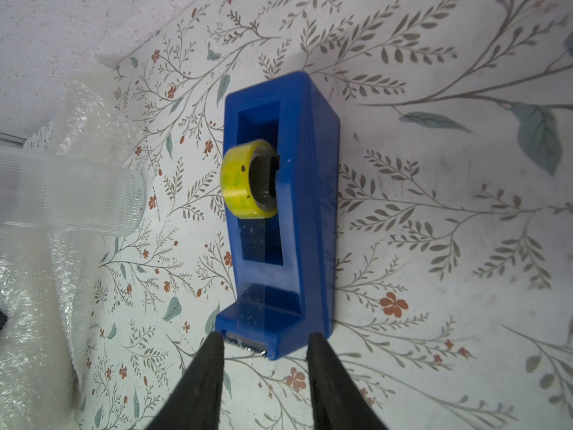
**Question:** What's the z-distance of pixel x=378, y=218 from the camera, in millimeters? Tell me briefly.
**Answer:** The z-distance from the camera to pixel x=378, y=218 is 168 mm.

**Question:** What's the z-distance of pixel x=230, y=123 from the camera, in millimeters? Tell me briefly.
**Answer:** The z-distance from the camera to pixel x=230, y=123 is 147 mm.

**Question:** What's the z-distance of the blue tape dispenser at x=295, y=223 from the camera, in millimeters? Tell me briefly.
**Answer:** The z-distance from the camera to the blue tape dispenser at x=295, y=223 is 128 mm.

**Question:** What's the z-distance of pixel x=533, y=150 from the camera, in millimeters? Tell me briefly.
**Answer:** The z-distance from the camera to pixel x=533, y=150 is 138 mm.

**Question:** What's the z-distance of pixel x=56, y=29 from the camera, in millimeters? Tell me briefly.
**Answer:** The z-distance from the camera to pixel x=56, y=29 is 346 mm.

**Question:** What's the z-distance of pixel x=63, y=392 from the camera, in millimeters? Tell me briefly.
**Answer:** The z-distance from the camera to pixel x=63, y=392 is 317 mm.

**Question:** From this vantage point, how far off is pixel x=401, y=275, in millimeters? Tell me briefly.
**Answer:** Along the camera's viewing axis, pixel x=401, y=275 is 159 mm out.

